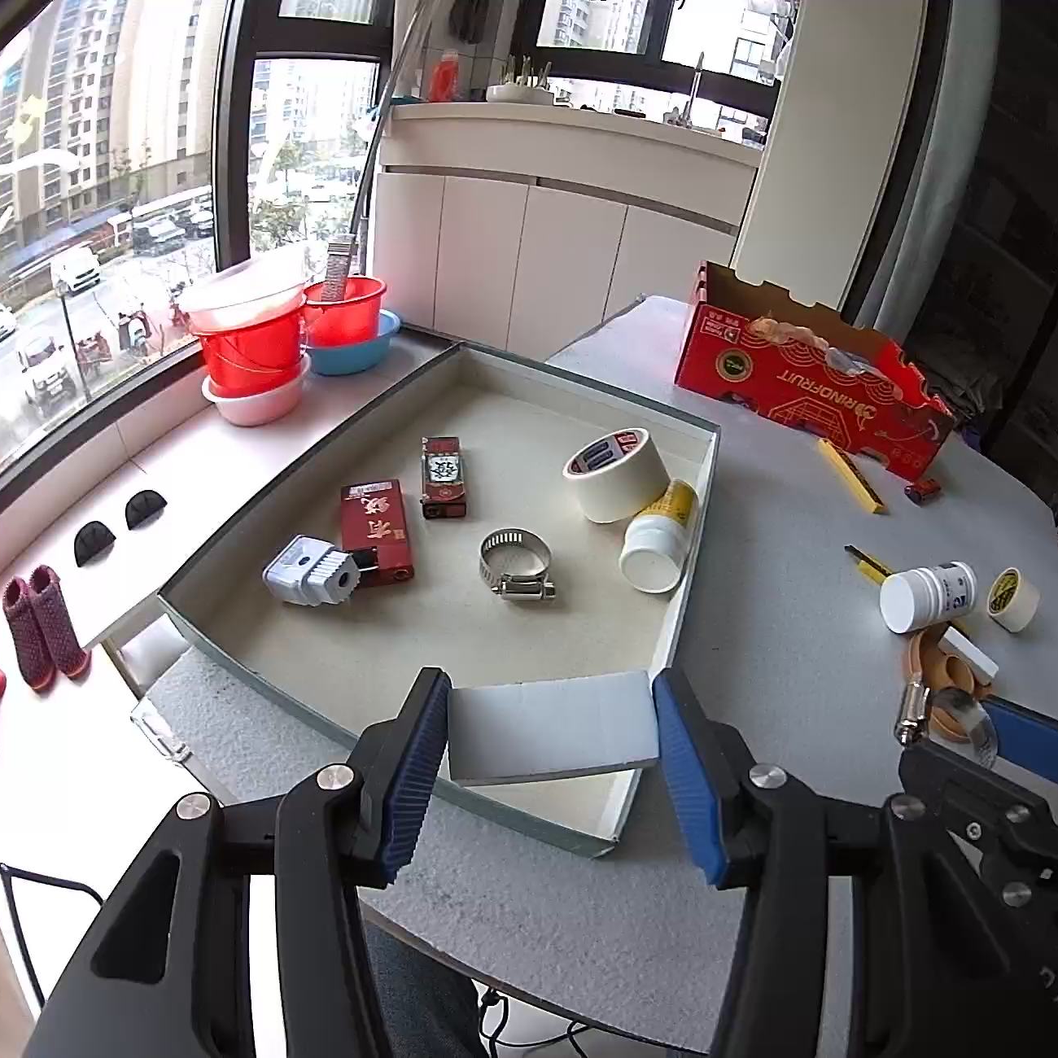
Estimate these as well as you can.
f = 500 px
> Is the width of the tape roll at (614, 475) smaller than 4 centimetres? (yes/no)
no
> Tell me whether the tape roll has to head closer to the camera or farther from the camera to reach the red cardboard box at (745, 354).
farther
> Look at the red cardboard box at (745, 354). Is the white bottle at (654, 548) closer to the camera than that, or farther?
closer
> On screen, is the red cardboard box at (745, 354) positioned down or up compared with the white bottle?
up
